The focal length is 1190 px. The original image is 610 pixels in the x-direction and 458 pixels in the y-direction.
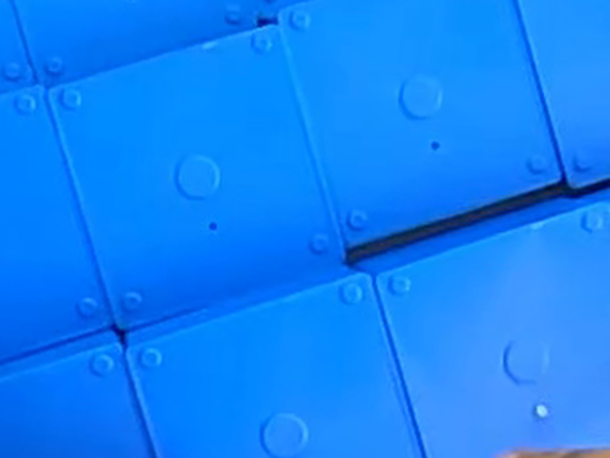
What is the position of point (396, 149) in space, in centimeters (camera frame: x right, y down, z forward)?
(3.4, -3.0, 45.5)

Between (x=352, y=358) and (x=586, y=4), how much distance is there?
0.540 ft

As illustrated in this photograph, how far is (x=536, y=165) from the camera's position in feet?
1.53

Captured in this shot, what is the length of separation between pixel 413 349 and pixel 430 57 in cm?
11.1

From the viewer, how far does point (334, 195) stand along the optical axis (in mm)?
452

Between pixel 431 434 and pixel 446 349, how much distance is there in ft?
0.10

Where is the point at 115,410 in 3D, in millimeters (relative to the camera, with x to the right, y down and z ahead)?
(-66, 63, 411)

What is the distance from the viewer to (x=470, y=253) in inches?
16.89

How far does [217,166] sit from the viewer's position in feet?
1.46

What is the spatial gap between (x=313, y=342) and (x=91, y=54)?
0.14 m

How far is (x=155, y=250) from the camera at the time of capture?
0.44m

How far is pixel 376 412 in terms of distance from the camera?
1.401 ft

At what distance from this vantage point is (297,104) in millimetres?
445

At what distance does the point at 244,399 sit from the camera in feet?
1.38

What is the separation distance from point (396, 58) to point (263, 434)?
0.485 feet

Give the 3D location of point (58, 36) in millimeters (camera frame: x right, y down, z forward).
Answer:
(-96, -76, 459)

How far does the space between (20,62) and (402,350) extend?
0.18 m

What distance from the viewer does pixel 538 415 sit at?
1.444ft
